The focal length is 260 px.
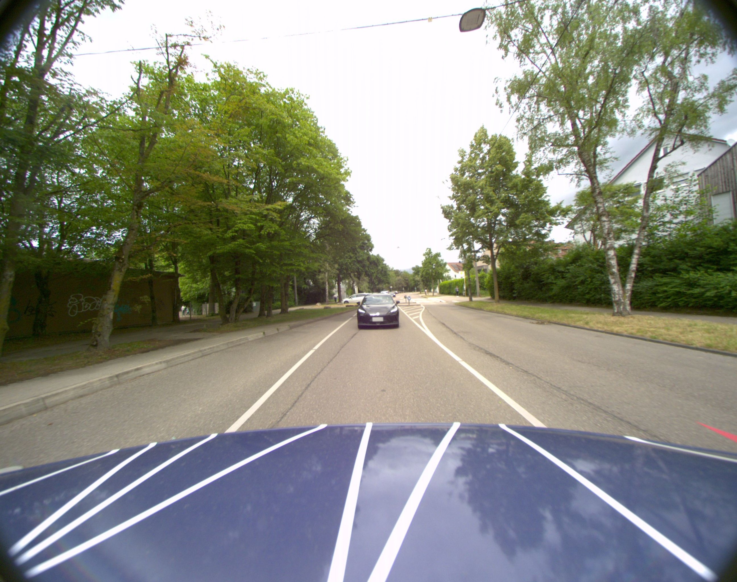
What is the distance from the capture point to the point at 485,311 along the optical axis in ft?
58.5

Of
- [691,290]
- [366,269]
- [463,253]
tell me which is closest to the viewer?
[691,290]

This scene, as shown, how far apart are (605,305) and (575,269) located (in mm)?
2741

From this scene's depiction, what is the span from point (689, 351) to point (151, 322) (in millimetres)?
25868

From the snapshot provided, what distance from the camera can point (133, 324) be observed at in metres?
17.0

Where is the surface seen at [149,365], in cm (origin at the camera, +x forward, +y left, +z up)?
(600, 512, -167)

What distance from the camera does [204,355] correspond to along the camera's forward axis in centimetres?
682

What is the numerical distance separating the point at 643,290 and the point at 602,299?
227 cm

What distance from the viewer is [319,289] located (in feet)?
161

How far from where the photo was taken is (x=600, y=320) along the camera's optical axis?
966 cm

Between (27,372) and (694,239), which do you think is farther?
(694,239)

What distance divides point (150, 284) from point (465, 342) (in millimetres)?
18955

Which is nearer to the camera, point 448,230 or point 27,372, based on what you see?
point 27,372

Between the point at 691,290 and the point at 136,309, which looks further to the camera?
the point at 136,309

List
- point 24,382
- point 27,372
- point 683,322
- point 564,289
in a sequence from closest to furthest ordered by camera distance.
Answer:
point 24,382 < point 27,372 < point 683,322 < point 564,289

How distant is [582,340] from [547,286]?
13.4 metres

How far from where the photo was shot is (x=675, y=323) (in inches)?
325

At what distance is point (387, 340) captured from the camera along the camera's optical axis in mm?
8653

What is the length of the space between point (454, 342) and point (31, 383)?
390 inches

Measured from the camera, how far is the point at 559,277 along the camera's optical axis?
17.2m

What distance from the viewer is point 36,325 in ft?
36.6

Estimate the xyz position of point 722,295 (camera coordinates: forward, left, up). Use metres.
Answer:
(8.83, -12.03, -0.04)

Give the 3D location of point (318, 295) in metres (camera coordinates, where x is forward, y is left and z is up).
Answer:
(49.47, 9.81, -0.38)
